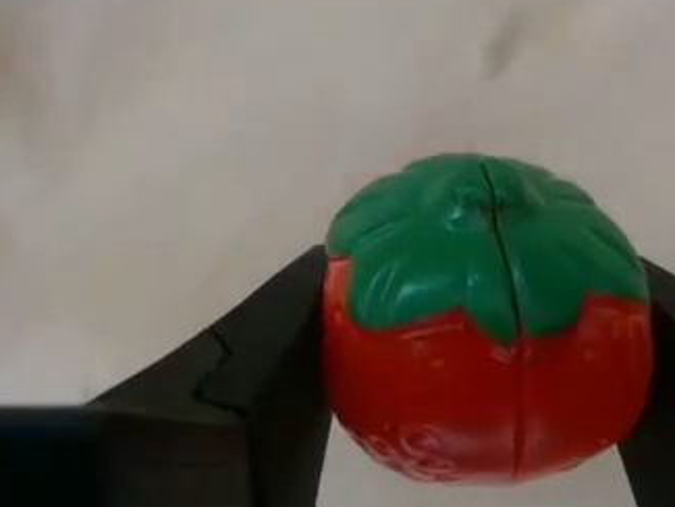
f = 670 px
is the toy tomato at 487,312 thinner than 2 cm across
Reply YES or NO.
NO
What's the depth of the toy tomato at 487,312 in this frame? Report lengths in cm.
~7.0 cm
